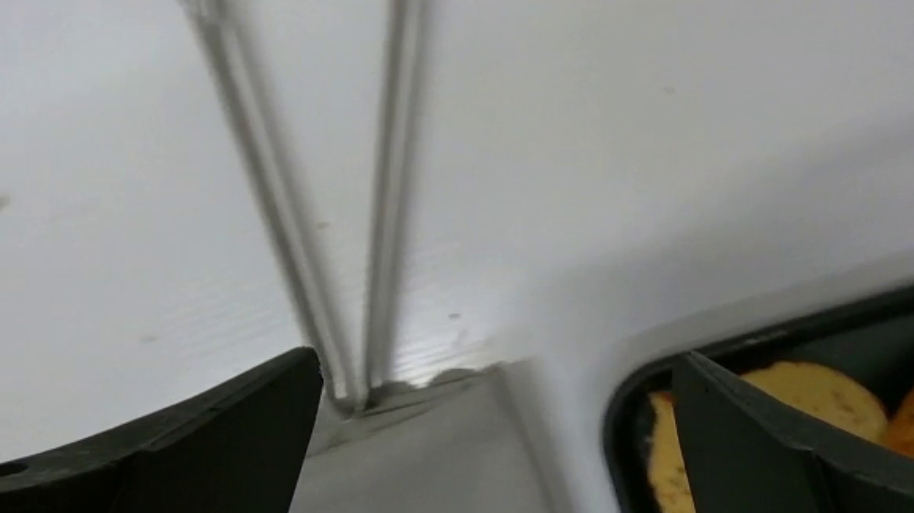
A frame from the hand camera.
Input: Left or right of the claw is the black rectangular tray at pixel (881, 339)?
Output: Right
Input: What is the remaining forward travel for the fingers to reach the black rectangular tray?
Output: 89 millimeters
